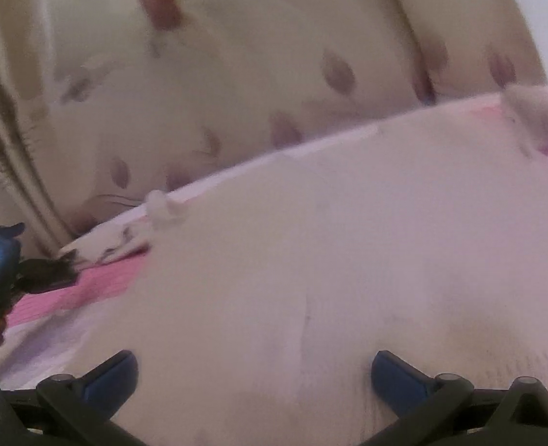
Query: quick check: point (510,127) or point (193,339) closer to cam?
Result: Point (193,339)
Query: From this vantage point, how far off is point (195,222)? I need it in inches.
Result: 18.8 inches
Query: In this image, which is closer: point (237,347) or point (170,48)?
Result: Point (237,347)
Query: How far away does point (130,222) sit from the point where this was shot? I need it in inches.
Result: 27.0 inches
